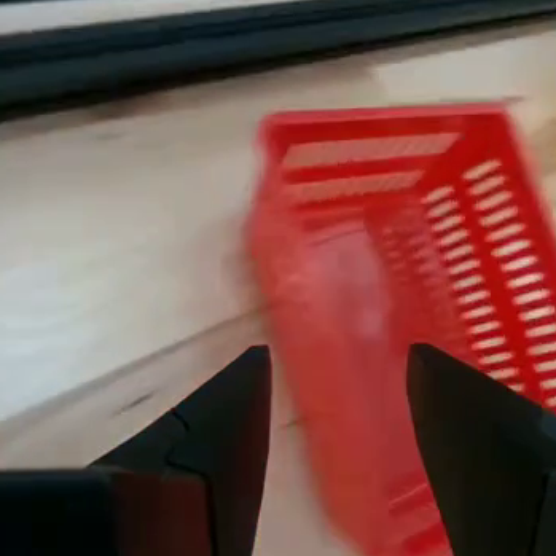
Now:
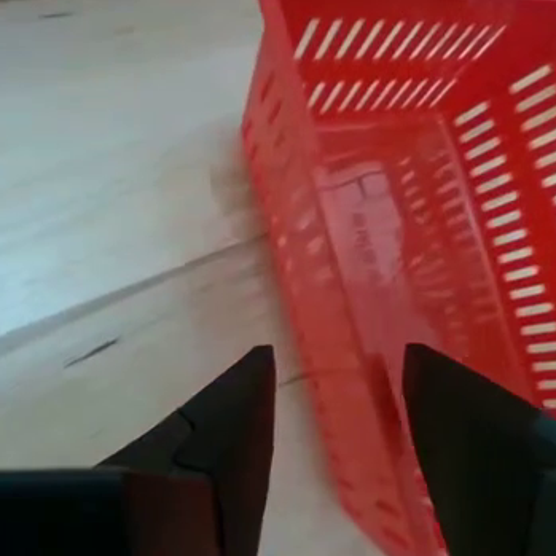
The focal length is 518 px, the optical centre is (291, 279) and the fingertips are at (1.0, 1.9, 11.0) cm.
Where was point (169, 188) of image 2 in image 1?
[189, 270]
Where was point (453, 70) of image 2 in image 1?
[420, 164]
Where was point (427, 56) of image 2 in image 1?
[398, 156]
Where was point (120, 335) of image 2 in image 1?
[153, 390]
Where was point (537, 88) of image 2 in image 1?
[487, 179]
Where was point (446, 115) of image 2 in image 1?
[416, 196]
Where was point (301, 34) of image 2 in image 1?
[293, 153]
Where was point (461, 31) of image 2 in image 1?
[423, 138]
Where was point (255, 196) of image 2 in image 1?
[258, 273]
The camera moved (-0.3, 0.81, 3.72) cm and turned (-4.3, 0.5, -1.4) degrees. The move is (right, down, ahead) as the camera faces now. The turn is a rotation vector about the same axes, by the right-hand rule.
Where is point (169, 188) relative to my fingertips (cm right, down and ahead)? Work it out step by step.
In image 1: (189, 270)
Lens distortion: small
Corrected for the turn = (189, 270) rotated by (4.3, -0.5, 1.4) degrees = (185, 228)
Shift in y = 228 - 188 = 40 px
Pixels from centre = 228 - 279 = -51 px
Depth = (focal length * move down - pixels from centre * move ahead) / shift = (518 * 0.81 - (-51) * 3.72) / 40 = (419.58 - (-189.72)) / 40 = 609.3 / 40 = 15.2 cm
Right of the camera = (x - centre x) * depth / focal length = (169 - 291) * 15.2 / 518 = -3.6 cm
Down from the camera = (y - centre y) * depth / focal length = (188 - 279) * 15.2 / 518 = -2.7 cm
From the fingertips = (right, down, depth) - fingertips = (-3.6, -2.7, 15.2) - (1.0, 1.9, 11.0) = (-4.6, -4.6, 4.2) cm
Between the fingers? no
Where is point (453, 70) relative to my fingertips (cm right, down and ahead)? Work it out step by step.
In image 1: (420, 164)
Lens distortion: small
Corrected for the turn = (420, 164) rotated by (4.3, -0.5, 1.4) degrees = (421, 126)
Shift in y = 126 - 70 = 56 px
Pixels from centre = 126 - 279 = -153 px
Depth = (focal length * move down - pixels from centre * move ahead) / shift = (518 * 0.81 - (-153) * 3.72) / 56 = (419.58 - (-569.16)) / 56 = 988.74 / 56 = 17.7 cm
Right of the camera = (x - centre x) * depth / focal length = (453 - 291) * 17.7 / 518 = 5.5 cm
Down from the camera = (y - centre y) * depth / focal length = (70 - 279) * 17.7 / 518 = -7.1 cm
From the fingertips = (right, down, depth) - fingertips = (5.5, -7.1, 17.7) - (1.0, 1.9, 11.0) = (4.5, -9.0, 6.7) cm
Between the fingers? no
